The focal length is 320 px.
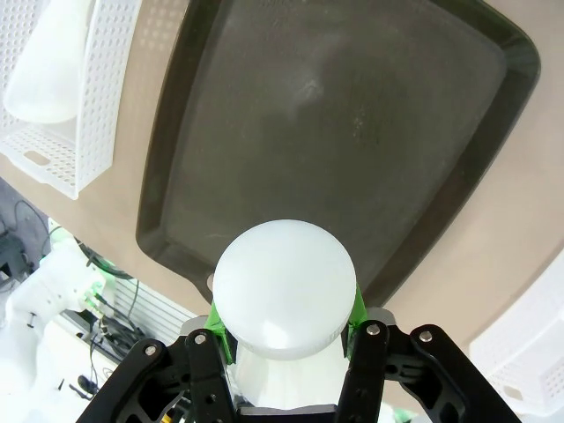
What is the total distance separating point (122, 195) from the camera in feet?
1.21

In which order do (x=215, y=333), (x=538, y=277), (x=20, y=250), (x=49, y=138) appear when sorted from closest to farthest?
(x=215, y=333), (x=538, y=277), (x=49, y=138), (x=20, y=250)

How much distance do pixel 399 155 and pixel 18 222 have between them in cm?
291.0

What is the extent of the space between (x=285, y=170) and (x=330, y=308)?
0.20 metres

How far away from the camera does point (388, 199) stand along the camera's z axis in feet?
0.93

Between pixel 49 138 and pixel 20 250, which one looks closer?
pixel 49 138

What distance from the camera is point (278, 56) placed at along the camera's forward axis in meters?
0.25

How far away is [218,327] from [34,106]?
0.31m

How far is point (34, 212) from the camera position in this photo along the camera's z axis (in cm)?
187.5

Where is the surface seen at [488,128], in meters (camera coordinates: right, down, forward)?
(0.170, -0.074, 0.219)

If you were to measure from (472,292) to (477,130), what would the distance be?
184 millimetres

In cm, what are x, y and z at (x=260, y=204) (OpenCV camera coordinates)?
(-2.3, -1.3, 32.1)

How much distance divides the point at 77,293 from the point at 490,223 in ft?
2.55

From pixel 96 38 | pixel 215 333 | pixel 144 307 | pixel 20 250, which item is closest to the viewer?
pixel 215 333

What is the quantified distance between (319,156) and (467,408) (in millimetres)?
242

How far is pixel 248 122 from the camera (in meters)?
0.28

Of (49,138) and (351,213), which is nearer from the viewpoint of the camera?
(351,213)

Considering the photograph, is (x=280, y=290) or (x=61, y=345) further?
(x=61, y=345)

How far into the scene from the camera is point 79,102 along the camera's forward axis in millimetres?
238

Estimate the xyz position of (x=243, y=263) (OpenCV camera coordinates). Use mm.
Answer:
(-14, 17, 114)

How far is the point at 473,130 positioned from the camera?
0.23 meters

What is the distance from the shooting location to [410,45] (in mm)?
214

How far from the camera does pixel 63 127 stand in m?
0.34
